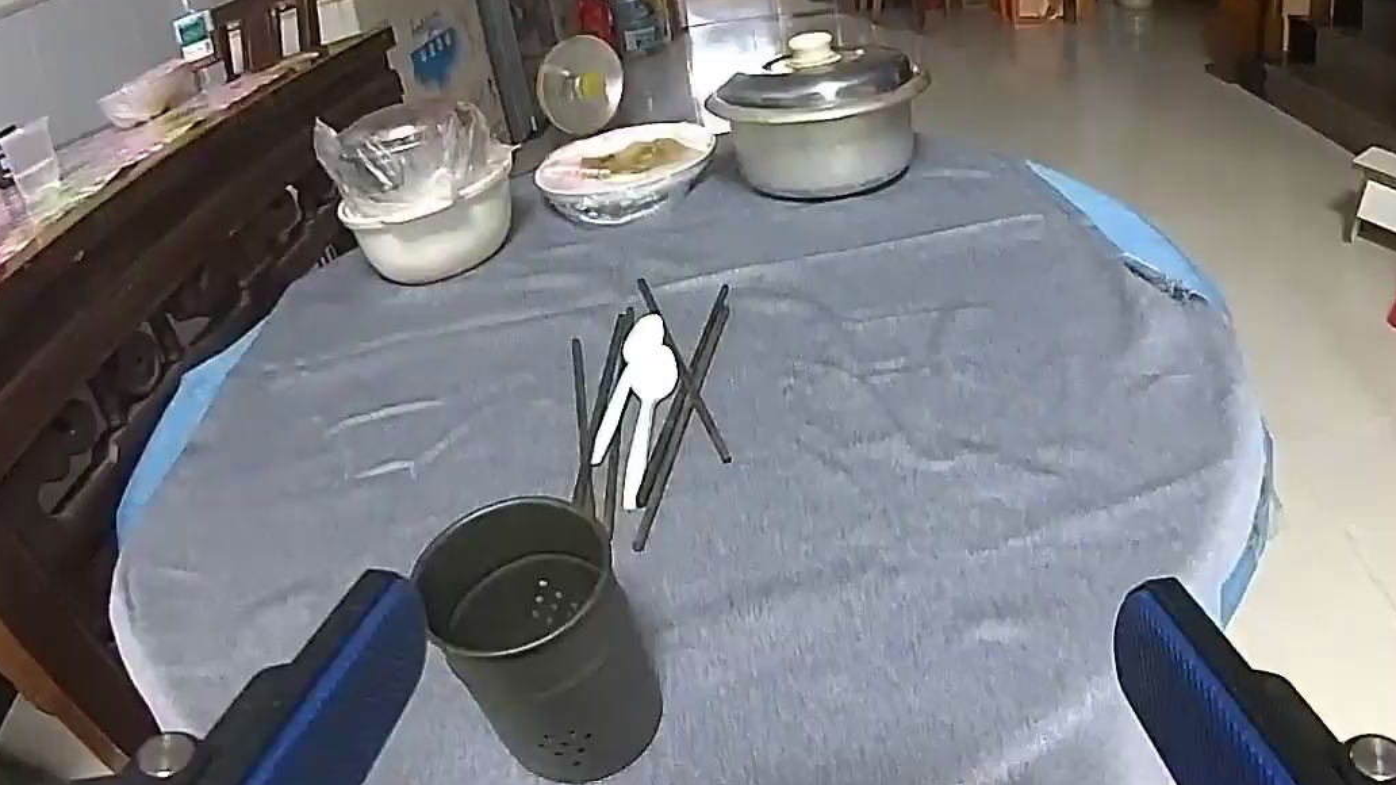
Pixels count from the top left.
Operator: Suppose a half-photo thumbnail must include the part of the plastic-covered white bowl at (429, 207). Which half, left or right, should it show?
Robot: left
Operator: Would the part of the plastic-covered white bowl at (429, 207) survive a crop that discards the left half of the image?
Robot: no
